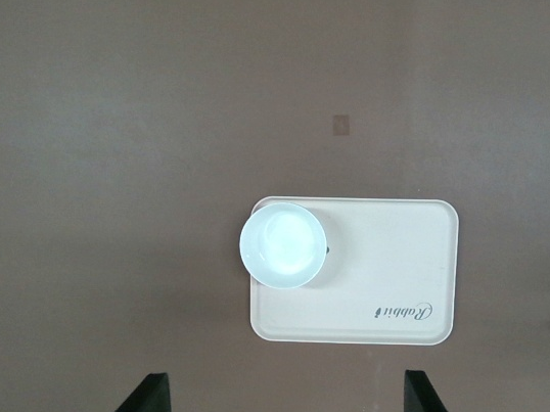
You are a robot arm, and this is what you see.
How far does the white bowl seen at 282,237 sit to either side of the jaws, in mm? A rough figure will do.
left 36

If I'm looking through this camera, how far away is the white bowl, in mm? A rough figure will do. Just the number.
580

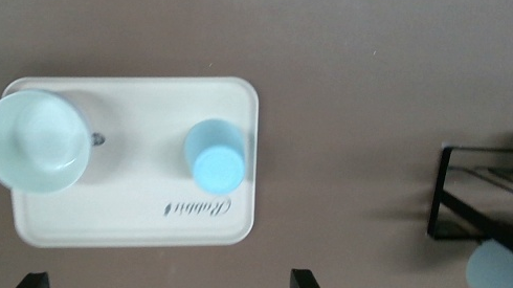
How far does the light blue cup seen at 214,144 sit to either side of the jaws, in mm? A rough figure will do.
right 27

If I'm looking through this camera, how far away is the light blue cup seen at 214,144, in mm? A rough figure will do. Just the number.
426

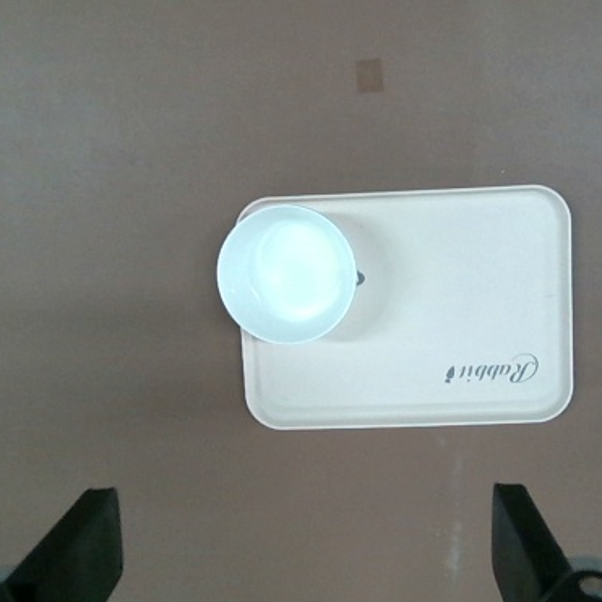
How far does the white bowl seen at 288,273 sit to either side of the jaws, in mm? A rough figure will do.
left 46

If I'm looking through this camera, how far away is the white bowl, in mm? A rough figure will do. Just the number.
574

